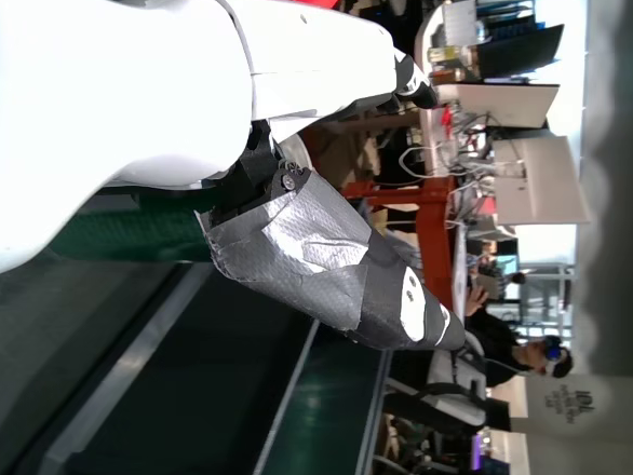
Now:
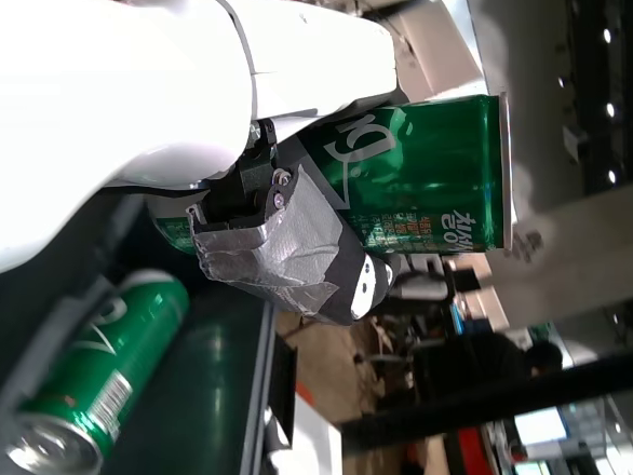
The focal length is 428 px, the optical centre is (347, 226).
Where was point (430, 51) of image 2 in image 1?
[542, 181]
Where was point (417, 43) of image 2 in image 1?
[532, 170]
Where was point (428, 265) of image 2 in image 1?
[471, 385]
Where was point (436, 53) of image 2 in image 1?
[548, 185]
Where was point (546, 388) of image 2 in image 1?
out of view
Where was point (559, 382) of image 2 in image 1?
out of view
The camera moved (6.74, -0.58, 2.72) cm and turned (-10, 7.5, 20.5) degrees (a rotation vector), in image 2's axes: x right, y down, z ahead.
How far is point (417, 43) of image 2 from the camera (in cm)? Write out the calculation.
Match in image 1: (532, 170)
Lens distortion: small
Without the rotation = (532, 170) rotated by (10, -7.5, -20.5) degrees = (433, 44)
Disparity in x = 433 - 417 = 16 px
Pixels from centre = 433 - 347 = 86 px
Depth = (focal length × move right - pixels from centre × move ahead) / disparity = (428 × 6.74 - 86 × 2.72) / 16 = (2884.72 - 233.92) / 16 = 2650.8 / 16 = 165.7 cm
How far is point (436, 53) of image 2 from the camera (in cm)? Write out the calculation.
Match in image 1: (548, 185)
Lens distortion: small
Without the rotation = (548, 185) rotated by (10, -7.5, -20.5) degrees = (452, 54)
Disparity in x = 452 - 436 = 16 px
Pixels from centre = 452 - 347 = 105 px
Depth = (focal length × move right - pixels from centre × move ahead) / disparity = (428 × 6.74 - 105 × 2.72) / 16 = (2884.72 - 285.6) / 16 = 2599.12 / 16 = 162.4 cm
